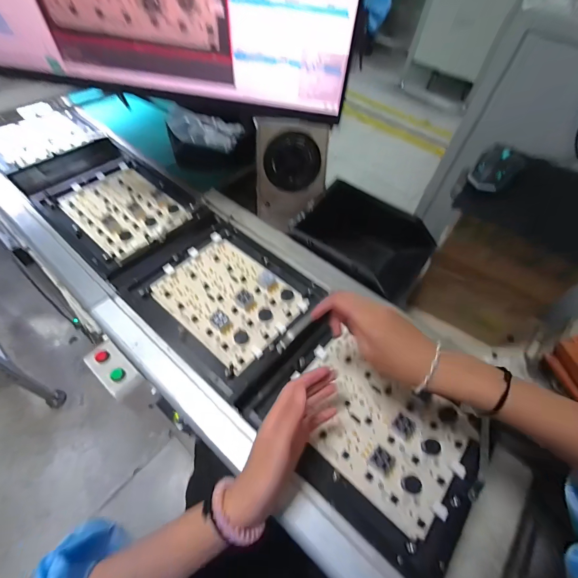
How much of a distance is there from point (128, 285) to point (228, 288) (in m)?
0.163

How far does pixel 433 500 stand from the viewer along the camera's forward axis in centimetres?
35.3

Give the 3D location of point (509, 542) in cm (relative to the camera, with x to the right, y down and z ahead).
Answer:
(30.4, 34.9, 41.7)

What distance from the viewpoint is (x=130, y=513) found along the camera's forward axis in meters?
0.922

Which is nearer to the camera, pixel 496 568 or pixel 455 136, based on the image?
pixel 496 568

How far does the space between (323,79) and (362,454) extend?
1.554ft

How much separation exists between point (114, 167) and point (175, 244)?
0.929 ft

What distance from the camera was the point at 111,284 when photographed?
499 millimetres

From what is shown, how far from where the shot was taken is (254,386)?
418 millimetres

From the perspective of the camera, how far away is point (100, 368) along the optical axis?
0.412m

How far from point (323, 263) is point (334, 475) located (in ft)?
1.076

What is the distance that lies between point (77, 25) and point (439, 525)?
0.739 m

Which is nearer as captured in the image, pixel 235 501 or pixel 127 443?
pixel 235 501

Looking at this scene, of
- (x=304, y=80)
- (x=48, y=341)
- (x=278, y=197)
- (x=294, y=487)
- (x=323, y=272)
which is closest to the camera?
(x=294, y=487)

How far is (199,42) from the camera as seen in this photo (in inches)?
14.64

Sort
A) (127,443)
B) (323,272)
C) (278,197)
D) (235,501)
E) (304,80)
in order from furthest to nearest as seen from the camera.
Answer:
(127,443) → (278,197) → (323,272) → (304,80) → (235,501)

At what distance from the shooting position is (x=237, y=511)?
268 millimetres

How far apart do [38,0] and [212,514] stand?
60.7 centimetres

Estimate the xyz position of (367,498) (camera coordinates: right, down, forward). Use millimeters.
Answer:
(92, 245, 355)

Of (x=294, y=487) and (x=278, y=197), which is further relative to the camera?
(x=278, y=197)

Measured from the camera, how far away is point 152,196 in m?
0.619

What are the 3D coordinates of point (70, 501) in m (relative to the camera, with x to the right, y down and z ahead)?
(-0.671, 0.652, 0.929)

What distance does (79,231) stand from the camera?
22.05 inches
